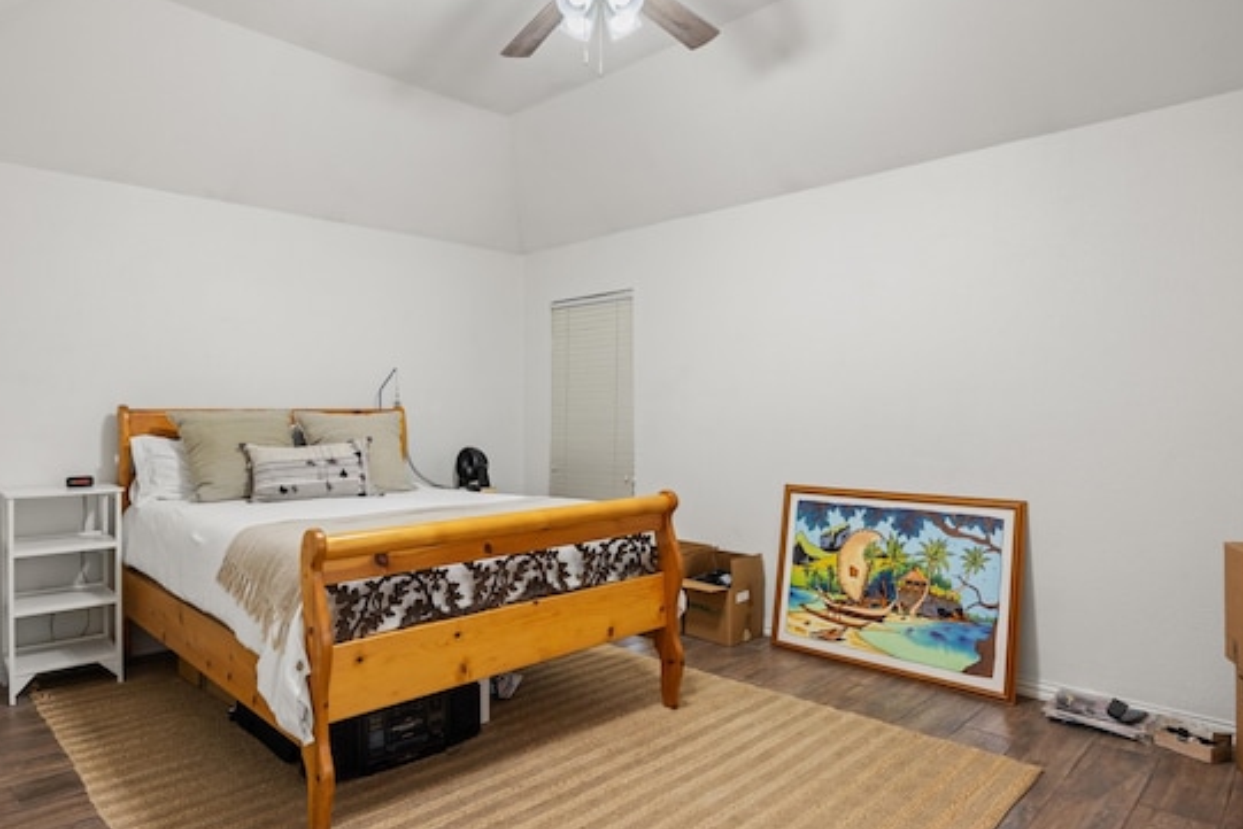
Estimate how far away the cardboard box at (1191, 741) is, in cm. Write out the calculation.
Opposite edges: (1153, 728), (1232, 752)
Physical size ≈ 28.2 cm
Size in pixels = √((1232 - 1153)² + (752 - 728)²) = 83 px
Focal length ≈ 760 px
Depth = focal length × physical size / size in pixels = 760 × 28.2 / 83 = 258.2 cm
